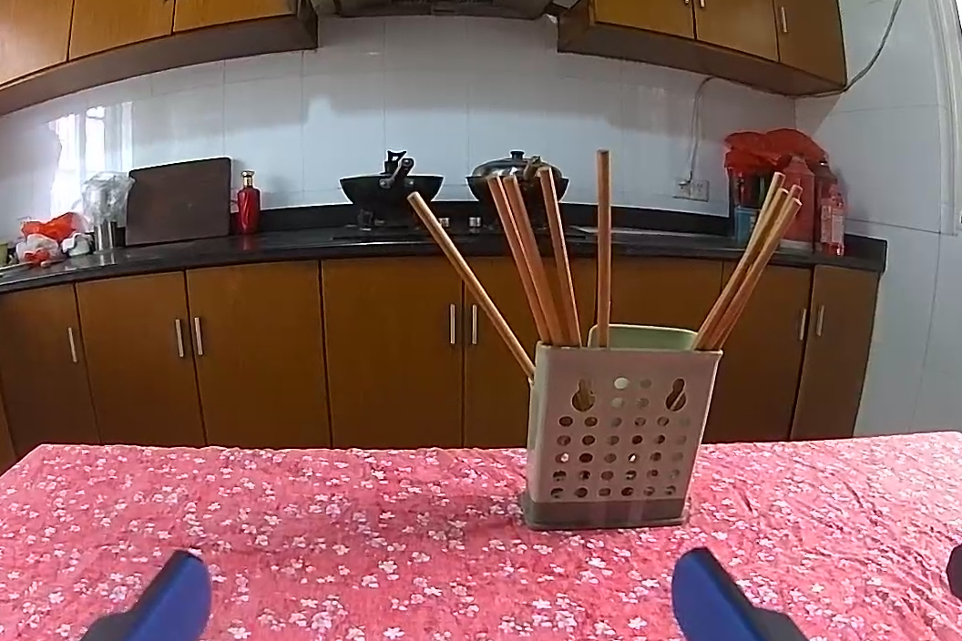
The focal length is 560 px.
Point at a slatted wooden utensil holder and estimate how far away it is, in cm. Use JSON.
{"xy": [615, 430], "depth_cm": 36.7}
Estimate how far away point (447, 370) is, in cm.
149.3
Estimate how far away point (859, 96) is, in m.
1.41
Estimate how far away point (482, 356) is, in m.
1.49
